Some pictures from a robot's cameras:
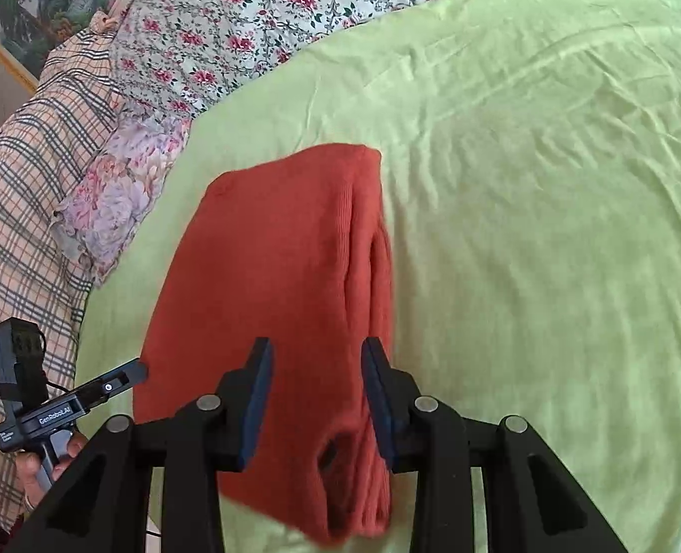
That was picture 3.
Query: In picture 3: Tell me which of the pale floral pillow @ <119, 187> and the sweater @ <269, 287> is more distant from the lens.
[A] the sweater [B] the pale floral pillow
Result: [B] the pale floral pillow
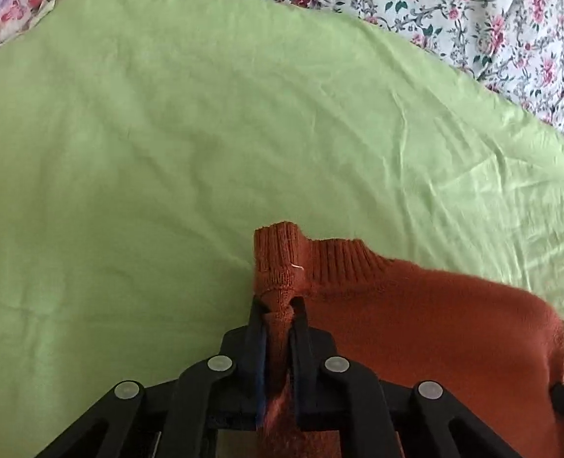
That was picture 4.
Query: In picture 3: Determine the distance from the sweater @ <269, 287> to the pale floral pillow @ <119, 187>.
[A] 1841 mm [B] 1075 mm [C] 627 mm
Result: [C] 627 mm
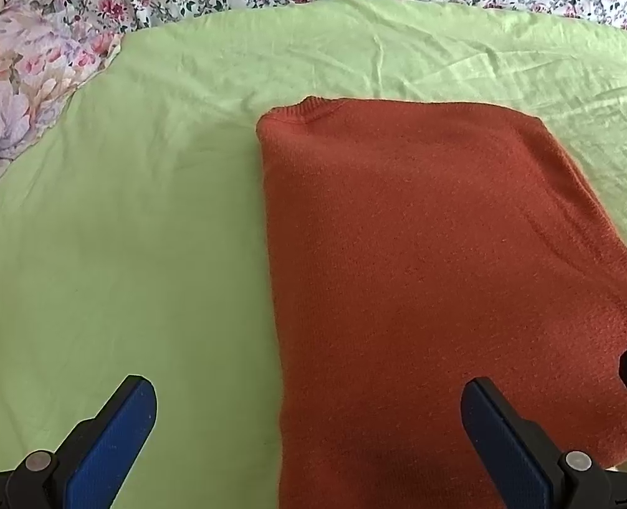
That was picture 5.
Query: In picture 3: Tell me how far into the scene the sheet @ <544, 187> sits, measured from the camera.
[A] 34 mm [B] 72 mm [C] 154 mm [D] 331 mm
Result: [C] 154 mm
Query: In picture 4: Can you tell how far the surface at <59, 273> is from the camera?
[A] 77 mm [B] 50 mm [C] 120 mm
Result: [C] 120 mm
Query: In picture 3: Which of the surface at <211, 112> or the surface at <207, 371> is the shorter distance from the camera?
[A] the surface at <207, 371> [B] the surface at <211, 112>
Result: [A] the surface at <207, 371>
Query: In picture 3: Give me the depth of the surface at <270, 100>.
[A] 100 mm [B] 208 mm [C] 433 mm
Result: [C] 433 mm
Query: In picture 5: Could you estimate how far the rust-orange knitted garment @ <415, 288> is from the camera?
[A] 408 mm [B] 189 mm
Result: [B] 189 mm
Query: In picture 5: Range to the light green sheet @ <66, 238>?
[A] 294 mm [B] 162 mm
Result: [A] 294 mm
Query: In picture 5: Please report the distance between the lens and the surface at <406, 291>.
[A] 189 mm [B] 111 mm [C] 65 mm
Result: [A] 189 mm
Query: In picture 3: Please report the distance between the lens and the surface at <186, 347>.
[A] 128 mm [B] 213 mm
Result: [B] 213 mm
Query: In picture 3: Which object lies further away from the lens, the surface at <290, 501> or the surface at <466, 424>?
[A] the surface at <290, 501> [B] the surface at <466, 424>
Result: [A] the surface at <290, 501>
